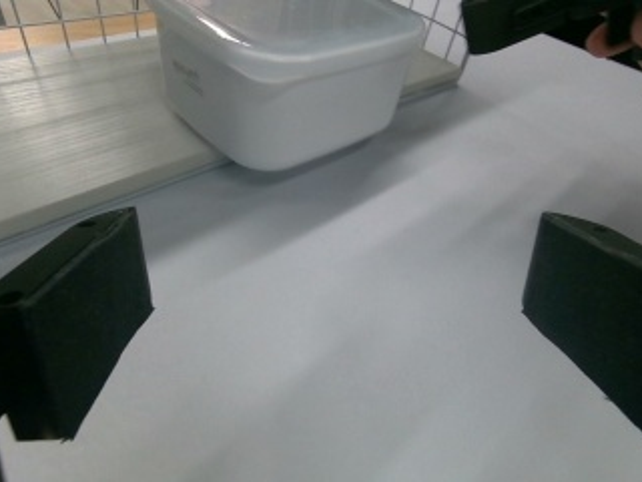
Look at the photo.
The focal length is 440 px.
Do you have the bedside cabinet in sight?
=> no
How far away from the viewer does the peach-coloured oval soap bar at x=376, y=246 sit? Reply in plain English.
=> I can't see the peach-coloured oval soap bar here.
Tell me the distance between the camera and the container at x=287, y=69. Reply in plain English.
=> The estimated depth of the container at x=287, y=69 from the camera is 7.2 inches.
